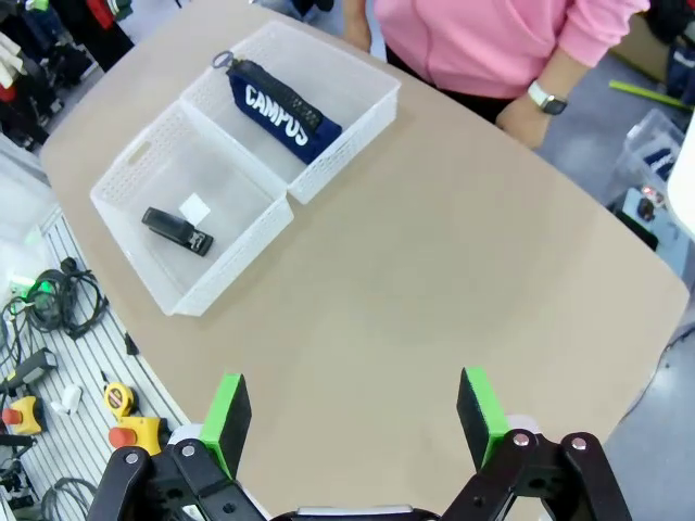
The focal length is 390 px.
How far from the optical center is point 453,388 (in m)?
0.436

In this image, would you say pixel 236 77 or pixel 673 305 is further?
pixel 236 77

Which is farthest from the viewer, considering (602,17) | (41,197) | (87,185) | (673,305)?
(41,197)

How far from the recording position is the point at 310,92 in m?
0.600

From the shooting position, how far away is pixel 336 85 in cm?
59.2

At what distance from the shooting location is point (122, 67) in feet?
2.467

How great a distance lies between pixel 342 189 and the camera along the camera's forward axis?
538 millimetres

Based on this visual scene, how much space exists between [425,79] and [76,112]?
80.5cm

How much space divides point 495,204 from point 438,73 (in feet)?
0.998

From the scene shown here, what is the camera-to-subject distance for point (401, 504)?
0.405m

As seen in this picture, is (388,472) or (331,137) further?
(331,137)

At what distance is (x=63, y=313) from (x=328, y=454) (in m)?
0.676

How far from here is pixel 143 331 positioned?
1.736ft

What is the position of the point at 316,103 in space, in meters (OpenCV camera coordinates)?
(-0.050, -0.262, 0.591)

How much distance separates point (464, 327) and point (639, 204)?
2.842 ft

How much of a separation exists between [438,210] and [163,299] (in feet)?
1.226

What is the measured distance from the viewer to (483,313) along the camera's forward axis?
17.94 inches

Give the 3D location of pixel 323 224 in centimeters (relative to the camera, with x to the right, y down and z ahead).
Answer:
(-3.3, -5.9, 52.7)

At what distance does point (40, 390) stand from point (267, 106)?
2.616 feet

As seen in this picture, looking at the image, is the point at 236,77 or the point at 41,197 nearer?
the point at 236,77

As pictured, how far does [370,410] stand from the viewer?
1.461ft

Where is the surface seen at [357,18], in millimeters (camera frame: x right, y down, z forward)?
(20, -505, 691)

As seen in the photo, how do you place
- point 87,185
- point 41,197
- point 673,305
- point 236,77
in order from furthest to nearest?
1. point 41,197
2. point 87,185
3. point 236,77
4. point 673,305
